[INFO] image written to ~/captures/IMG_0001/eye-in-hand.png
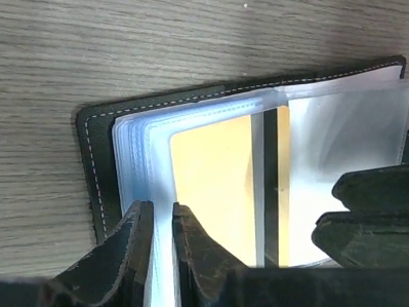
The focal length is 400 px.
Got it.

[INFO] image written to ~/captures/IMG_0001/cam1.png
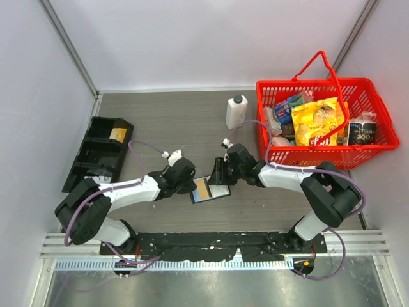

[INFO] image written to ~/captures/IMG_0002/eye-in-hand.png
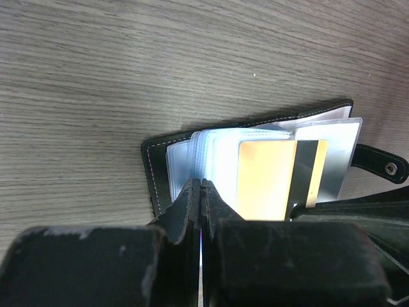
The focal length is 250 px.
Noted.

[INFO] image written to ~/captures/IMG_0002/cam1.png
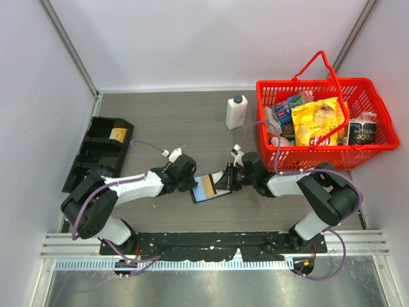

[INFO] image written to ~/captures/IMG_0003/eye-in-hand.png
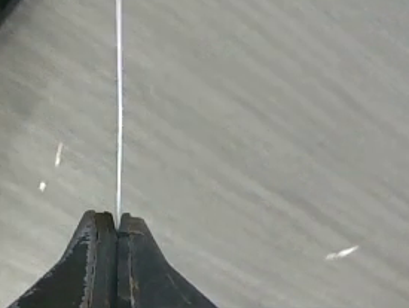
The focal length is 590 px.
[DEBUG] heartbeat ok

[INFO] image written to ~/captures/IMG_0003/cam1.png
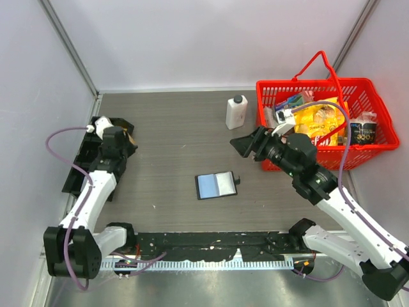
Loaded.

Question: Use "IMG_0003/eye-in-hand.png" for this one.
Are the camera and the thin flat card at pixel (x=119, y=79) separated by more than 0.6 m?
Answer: No

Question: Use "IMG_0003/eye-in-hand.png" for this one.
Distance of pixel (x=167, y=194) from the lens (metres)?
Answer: 0.314 m

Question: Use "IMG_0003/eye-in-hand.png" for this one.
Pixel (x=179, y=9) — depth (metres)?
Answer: 0.326 m

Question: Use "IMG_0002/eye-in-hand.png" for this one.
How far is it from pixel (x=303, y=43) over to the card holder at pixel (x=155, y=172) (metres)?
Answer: 0.119 m

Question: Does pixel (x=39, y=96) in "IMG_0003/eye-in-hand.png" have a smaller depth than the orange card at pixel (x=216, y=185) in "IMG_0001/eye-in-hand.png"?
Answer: No

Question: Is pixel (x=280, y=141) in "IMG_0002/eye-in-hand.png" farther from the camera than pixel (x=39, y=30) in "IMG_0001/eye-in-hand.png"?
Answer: Yes

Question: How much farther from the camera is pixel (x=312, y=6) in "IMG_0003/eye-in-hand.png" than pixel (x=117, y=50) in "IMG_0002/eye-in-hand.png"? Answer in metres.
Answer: 0.259 m

